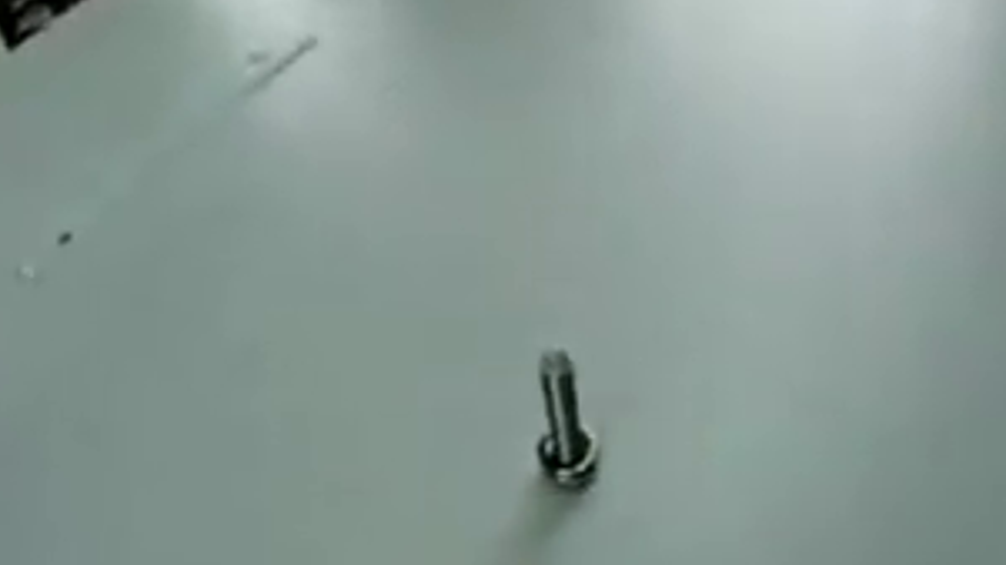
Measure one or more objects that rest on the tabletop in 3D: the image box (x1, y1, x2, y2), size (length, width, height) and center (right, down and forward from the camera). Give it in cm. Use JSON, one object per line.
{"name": "metal bolt", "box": [538, 351, 598, 488], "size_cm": [1.6, 1.3, 6.1], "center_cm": [1.9, 4.6, 21.6]}

